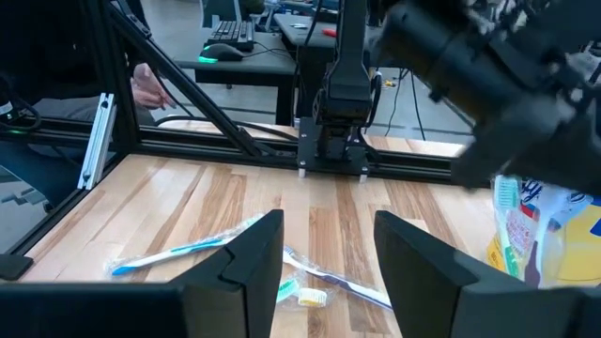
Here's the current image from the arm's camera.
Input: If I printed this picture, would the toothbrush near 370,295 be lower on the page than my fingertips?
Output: Yes.
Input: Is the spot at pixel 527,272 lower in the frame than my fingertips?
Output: Yes.
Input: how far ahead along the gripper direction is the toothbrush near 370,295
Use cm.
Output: Depth-wise, along the approach, the toothbrush near 370,295 lies in front of the fingers by 16.9 cm.
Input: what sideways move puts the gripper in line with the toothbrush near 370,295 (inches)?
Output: Laterally, the toothbrush near 370,295 lies away from the gripper tips by 2.6 in to the right.
